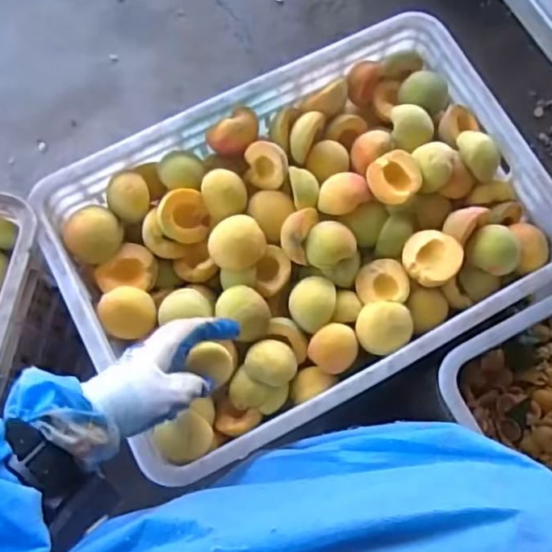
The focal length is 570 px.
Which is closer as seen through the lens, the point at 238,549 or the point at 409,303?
the point at 238,549

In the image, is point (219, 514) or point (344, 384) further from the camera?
point (344, 384)

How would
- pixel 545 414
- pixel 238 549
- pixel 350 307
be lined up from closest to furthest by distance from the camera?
pixel 238 549
pixel 350 307
pixel 545 414

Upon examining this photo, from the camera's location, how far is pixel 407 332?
0.594 metres

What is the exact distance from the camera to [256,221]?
628 millimetres

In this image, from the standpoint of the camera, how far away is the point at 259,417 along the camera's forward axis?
0.606 m

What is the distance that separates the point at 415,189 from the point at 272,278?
7.40 inches

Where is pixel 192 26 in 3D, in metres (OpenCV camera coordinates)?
(-0.148, -0.443, 1.025)

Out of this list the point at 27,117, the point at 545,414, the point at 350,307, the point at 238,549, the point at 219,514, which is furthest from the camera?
the point at 27,117

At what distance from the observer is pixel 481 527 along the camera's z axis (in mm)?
334

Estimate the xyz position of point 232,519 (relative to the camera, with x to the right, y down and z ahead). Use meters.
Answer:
(-0.029, 0.162, 0.372)

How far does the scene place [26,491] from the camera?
0.345m

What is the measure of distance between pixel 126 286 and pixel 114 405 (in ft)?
0.704

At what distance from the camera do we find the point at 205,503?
40.9 cm

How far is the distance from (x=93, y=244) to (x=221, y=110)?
0.211m

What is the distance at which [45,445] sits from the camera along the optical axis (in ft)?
1.291

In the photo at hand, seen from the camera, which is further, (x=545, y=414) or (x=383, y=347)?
(x=545, y=414)

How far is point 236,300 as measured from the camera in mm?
607

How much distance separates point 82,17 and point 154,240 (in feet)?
2.032

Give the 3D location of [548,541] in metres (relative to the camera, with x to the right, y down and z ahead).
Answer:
(0.161, 0.157, 0.326)

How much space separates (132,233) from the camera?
2.165 feet

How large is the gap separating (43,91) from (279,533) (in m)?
0.896

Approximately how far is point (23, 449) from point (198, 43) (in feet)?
2.696
